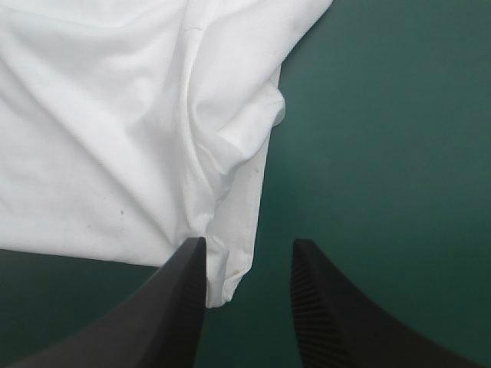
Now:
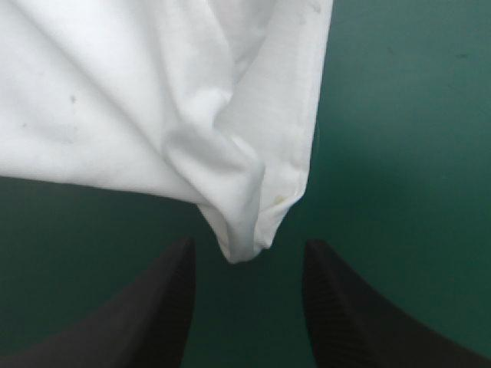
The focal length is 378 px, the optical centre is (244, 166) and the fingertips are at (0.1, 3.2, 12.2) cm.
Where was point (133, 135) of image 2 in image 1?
[156, 233]
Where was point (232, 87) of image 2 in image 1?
[213, 212]
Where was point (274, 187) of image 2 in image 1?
[234, 264]
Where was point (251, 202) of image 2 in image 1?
[221, 270]
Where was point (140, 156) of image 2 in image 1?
[159, 245]
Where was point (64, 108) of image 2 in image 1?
[115, 217]
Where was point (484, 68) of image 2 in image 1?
[340, 202]
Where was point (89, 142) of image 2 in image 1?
[129, 237]
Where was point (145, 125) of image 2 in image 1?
[165, 228]
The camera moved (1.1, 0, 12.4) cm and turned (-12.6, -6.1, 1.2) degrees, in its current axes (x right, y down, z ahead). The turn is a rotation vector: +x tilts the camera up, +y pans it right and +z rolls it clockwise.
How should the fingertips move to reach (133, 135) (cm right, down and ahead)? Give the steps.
In image 1: (156, 233)
Lens distortion: small
Without the rotation = (156, 233) rotated by (12.6, 6.1, -1.2) degrees = (199, 150)
Shift in x = 199 − 133 = 66 px
Pixels from centre = 199 − 244 = -45 px
Depth = (focal length × move right − pixels from centre × move ahead) / shift = (378 × 1.1 − (-45) × 12.4) / 66 = (415.8 − (-558)) / 66 = 973.8 / 66 = 14.8 cm
Right of the camera = (x − centre x) × depth / focal length = (133 − 244) × 14.8 / 378 = -4.3 cm
Down from the camera = (y − centre y) × depth / focal length = (135 − 166) × 14.8 / 378 = -1.2 cm
Offset = (right, down, depth) − fingertips = (-4.3, -1.2, 14.8) − (0.1, 3.2, 12.2) = (-4.4, -4.4, 2.6) cm
If I closed now, would that point be between the fingertips? no
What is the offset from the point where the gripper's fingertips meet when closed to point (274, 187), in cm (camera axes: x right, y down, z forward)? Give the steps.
In image 1: (234, 264)
Lens distortion: small
Without the rotation = (234, 264) rotated by (12.6, 6.1, -1.2) degrees = (275, 179)
Shift in y = 179 − 187 = -8 px, too small to triangulate
Depth by eye ≈ 15.3 cm
Right of the camera = (x − centre x) × depth / focal length = (274 − 244) × 15.3 / 378 = 1.2 cm
Down from the camera = (y − centre y) × depth / focal length = (187 − 166) × 15.3 / 378 = 0.8 cm
Offset = (right, down, depth) − fingertips = (1.2, 0.8, 15.3) − (0.1, 3.2, 12.2) = (1.1, -2.4, 3.1) cm
If I closed now, would that point be between the fingertips? no
